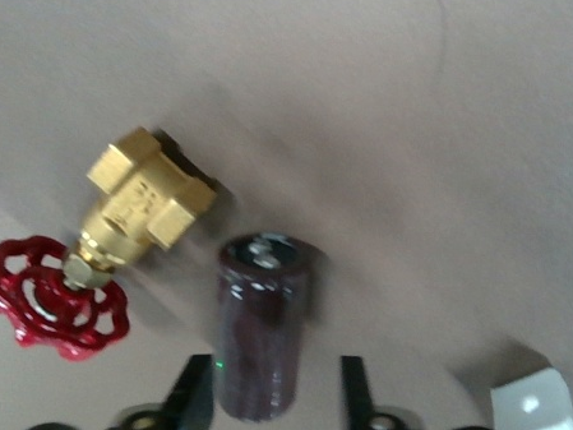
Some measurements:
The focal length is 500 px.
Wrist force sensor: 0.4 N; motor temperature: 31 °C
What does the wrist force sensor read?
The wrist force sensor reads 0.4 N.
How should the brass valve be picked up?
Grip it firmly by its solid brass body, as it is likely to be heavy for its size.
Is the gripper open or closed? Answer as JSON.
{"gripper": "open"}
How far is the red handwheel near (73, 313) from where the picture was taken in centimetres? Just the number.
17.1
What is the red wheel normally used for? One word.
Turning
